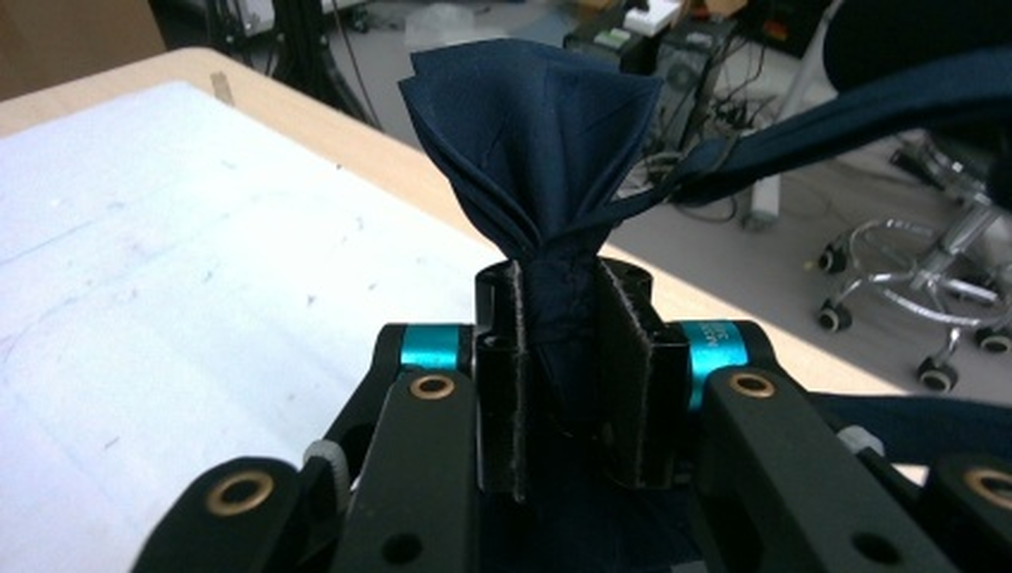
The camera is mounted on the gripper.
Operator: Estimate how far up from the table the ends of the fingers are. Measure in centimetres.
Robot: The fingertips are 12.6 centimetres off the table.
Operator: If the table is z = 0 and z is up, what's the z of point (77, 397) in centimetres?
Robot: Point (77, 397) is 0.0 centimetres above the table.
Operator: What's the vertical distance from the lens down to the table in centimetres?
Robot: The camera is 21.1 centimetres above the table.
